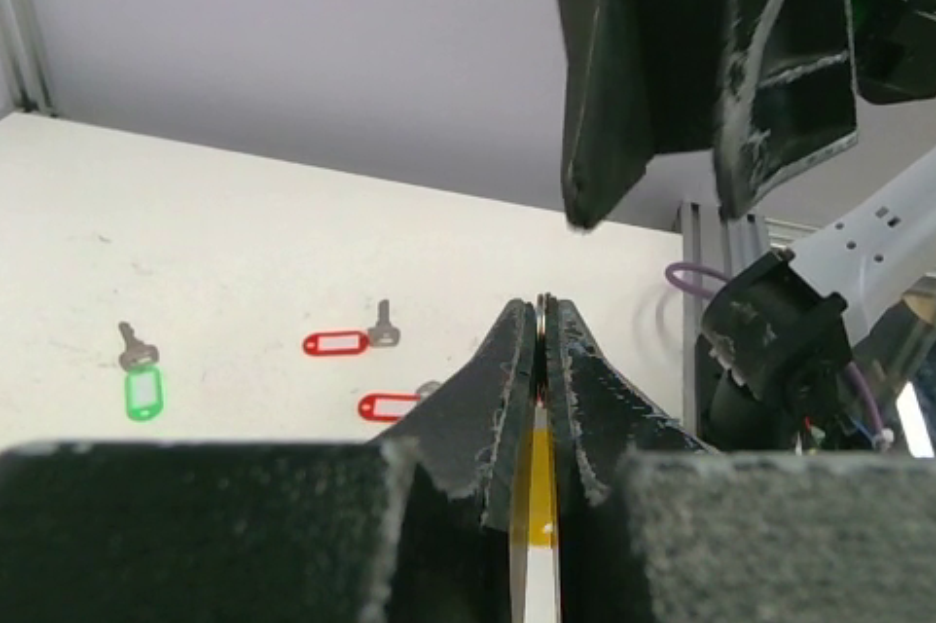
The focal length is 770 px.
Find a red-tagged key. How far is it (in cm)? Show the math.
Pixel: (325, 341)
Edge pixels: (302, 343), (368, 343)
Span in pixels = 368 - 302 = 66 px
Actual span ≈ 4.9 cm
Depth = focal length × actual span / span in pixels = 770 × 4.9 / 66 = 57.2 cm
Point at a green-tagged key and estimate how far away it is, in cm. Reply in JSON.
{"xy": [144, 380], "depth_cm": 53.0}
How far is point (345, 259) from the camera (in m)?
0.67
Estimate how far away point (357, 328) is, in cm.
59.9
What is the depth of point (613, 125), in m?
0.20
